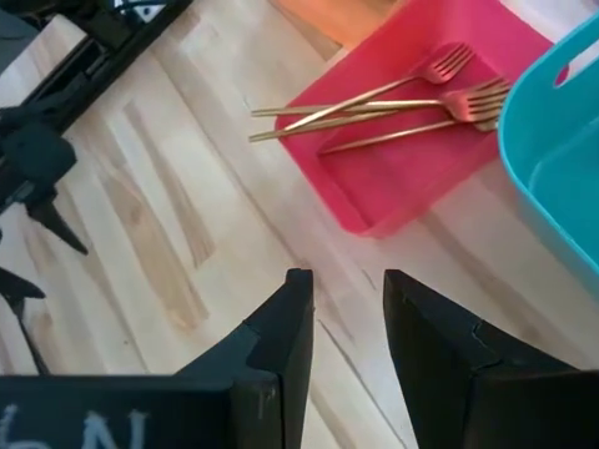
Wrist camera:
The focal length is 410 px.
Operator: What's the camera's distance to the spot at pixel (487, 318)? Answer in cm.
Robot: 29.7
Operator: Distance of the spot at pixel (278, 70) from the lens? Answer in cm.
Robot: 42.3
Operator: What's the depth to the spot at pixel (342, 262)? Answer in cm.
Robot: 35.2
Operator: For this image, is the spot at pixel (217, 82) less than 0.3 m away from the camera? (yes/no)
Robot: No
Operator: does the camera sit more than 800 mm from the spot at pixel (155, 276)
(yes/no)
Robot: No
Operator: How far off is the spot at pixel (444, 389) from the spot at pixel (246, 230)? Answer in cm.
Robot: 33.6
